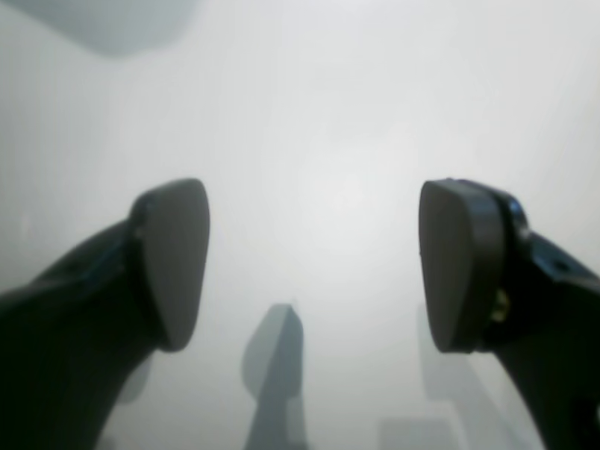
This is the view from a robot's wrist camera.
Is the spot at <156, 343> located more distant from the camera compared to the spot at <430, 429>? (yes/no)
no
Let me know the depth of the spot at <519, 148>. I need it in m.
~0.239 m
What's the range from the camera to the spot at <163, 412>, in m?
~0.192 m
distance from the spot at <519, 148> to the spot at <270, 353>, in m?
~0.187 m
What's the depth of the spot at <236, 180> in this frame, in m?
~0.220 m
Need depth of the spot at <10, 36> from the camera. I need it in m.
~0.227 m
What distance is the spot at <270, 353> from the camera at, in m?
~0.202 m
